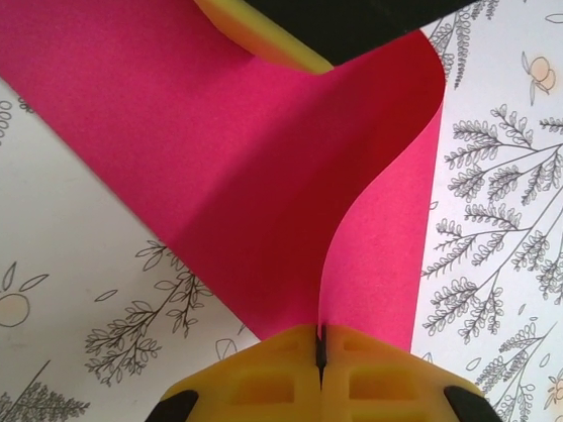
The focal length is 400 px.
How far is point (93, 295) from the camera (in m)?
0.10
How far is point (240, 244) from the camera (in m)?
0.11
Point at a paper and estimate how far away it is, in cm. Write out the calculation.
Pixel: (246, 159)
Opposite edges: (51, 126), (431, 175)
Size in the image = √((431 − 51)² + (175 − 126)²) = 383 px
Actual size ≈ 11.2 cm
Distance from the camera = focal length × actual size ÷ size in the image = 400 × 11.2 ÷ 383 = 11.7 cm
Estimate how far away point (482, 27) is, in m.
0.14
